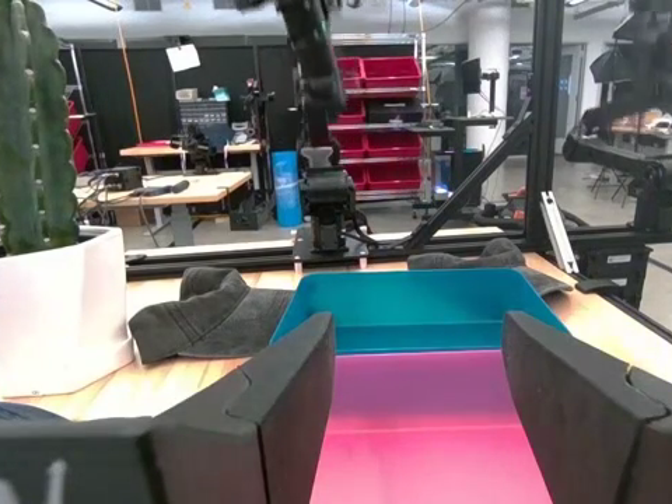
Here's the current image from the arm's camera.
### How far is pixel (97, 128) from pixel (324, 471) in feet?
16.3

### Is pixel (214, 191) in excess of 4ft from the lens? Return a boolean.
true

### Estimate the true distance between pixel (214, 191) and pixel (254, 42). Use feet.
9.0

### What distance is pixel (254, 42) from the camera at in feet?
14.4

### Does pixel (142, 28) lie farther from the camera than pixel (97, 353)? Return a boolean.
true

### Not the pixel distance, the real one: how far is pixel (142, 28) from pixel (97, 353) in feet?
15.7

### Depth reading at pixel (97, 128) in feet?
14.9

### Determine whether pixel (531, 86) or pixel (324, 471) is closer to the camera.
pixel (324, 471)

